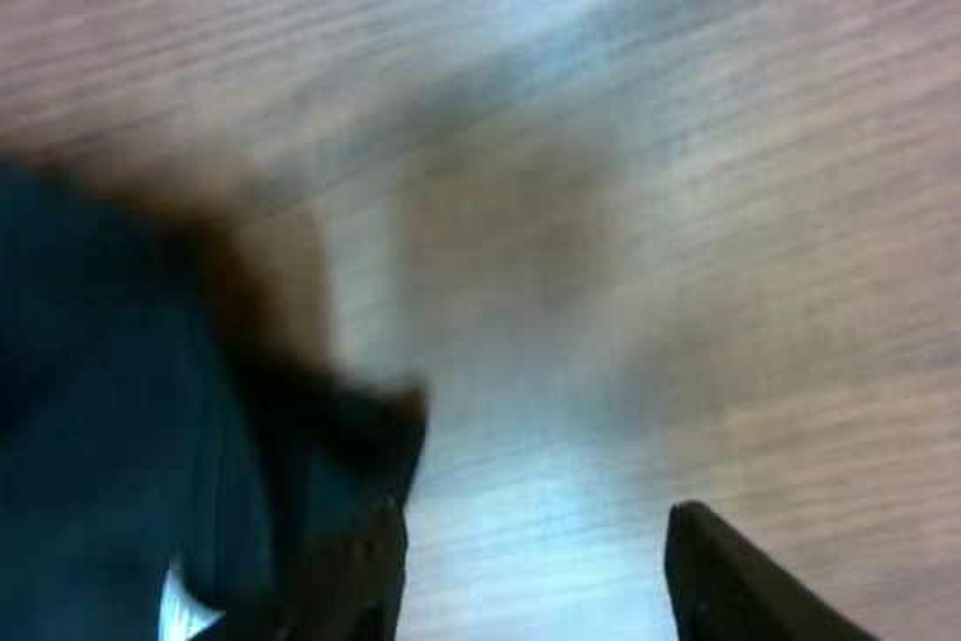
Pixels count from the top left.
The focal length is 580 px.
Compute the lateral displacement of the dark fabric at (166, 447) from the center of the fingertips. Answer in mm. It's 100 millimetres to the left.
Still short of the dark fabric at (166, 447) after the jaws advance 30 millimetres straight ahead? yes
